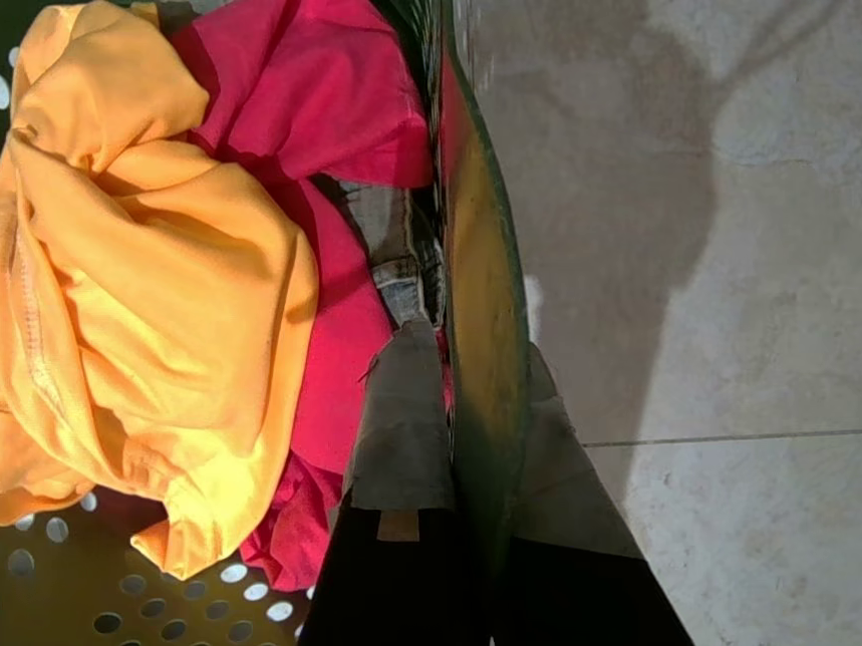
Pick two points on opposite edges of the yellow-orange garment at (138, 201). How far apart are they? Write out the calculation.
Physical size ≈ 21.8 cm
Edge pixels: (81, 494), (169, 44)
Apparent size = √((169 − 81)² + (494 − 44)²) = 459 px
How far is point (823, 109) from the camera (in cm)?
41.0
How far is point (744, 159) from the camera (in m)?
0.419
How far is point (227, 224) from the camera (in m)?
0.269
